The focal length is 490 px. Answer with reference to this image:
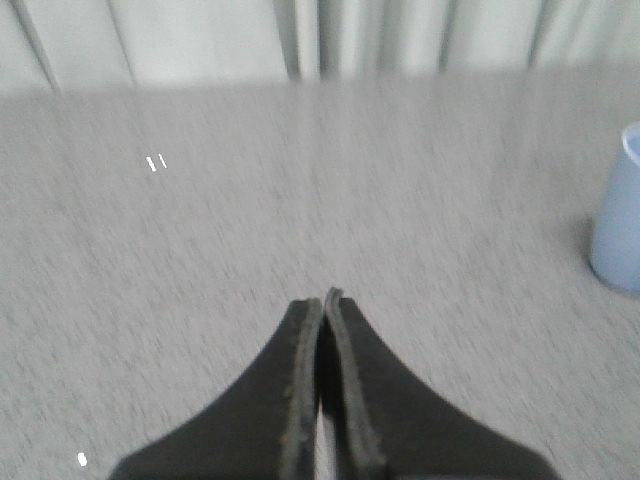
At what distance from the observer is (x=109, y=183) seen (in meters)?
0.472

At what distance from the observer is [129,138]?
0.537 m

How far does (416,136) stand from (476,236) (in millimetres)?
175

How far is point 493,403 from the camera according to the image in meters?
0.301

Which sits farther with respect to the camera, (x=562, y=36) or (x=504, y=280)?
(x=562, y=36)

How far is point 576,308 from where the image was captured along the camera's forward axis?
363 millimetres

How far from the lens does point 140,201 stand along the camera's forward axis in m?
0.451

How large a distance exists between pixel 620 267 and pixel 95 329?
378 mm

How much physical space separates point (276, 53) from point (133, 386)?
18.21 inches

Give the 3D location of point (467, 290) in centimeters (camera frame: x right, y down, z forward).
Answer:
(11.2, 5.5, 37.4)

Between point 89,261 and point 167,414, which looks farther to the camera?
point 89,261

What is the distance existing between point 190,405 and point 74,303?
12.6 cm

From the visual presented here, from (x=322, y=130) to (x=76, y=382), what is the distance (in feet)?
1.188

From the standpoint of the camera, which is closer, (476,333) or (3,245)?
(476,333)

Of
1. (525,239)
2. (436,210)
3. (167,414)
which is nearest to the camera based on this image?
(167,414)

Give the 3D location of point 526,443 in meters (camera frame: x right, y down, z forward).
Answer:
(0.117, 0.128, 0.281)

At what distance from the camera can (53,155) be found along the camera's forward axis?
0.507m

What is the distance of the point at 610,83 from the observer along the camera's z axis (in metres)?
0.684

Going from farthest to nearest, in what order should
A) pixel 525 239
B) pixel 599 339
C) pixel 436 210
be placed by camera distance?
1. pixel 436 210
2. pixel 525 239
3. pixel 599 339

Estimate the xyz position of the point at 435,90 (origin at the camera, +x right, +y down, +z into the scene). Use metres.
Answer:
(0.152, -0.169, 0.654)

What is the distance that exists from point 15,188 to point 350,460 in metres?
0.490

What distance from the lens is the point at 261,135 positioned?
0.551m

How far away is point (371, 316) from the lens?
351 mm
